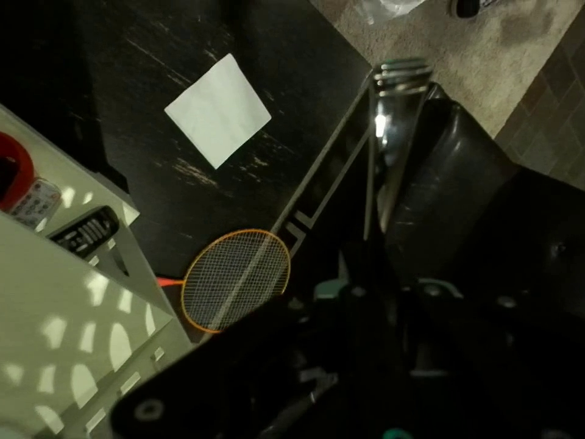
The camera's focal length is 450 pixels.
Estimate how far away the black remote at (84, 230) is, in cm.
74.6
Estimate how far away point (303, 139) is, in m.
1.032
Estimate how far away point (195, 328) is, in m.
1.107
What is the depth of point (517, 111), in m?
2.119
